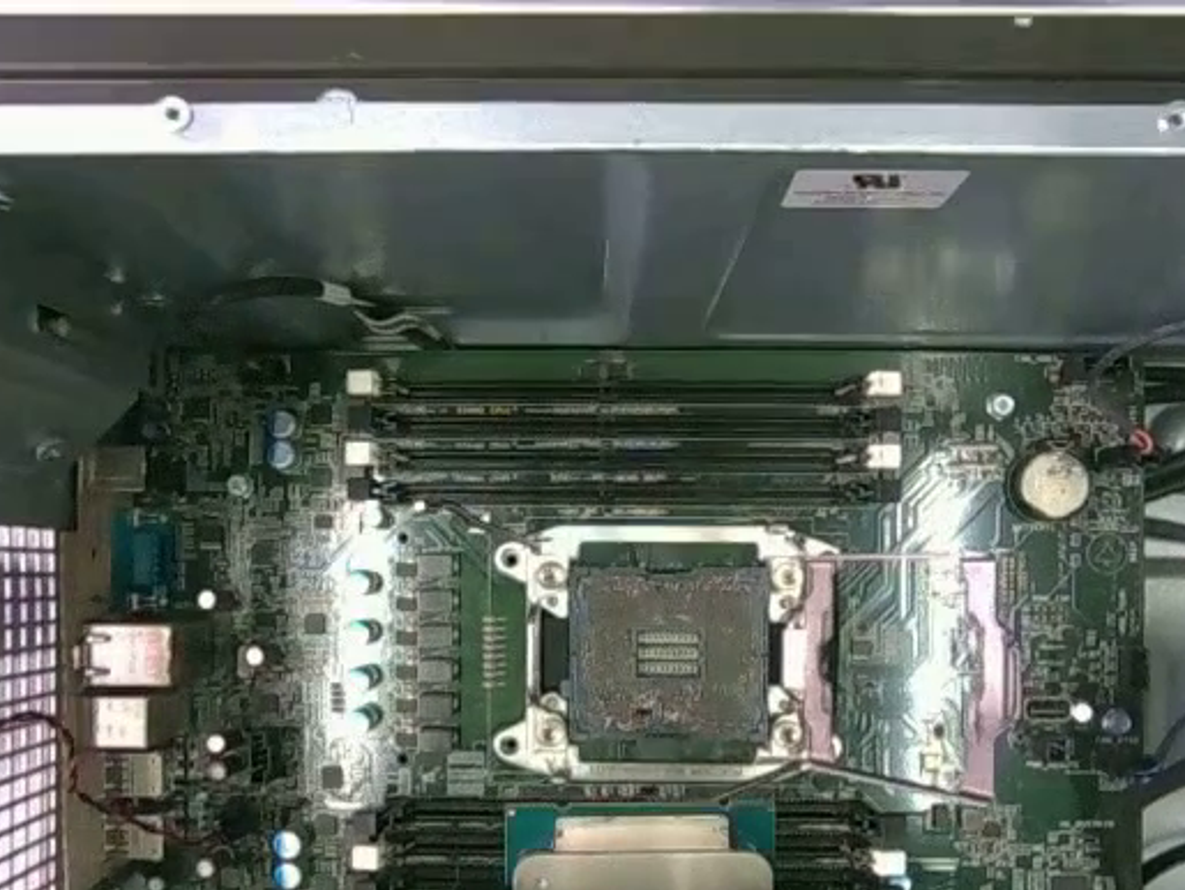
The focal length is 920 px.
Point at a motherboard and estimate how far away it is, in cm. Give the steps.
Pixel: (476, 589)
Opposite edges: (174, 679), (1144, 682)
Size in the image = sqrt((1144 - 174)^2 + (682 - 679)^2) = 970 px
Real size ≈ 28.3 cm
Depth = focal length * real size / size in the image = 920 * 28.3 / 970 = 26.8 cm
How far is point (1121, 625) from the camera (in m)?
0.274
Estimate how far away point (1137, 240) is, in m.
0.179
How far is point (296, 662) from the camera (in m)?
0.277
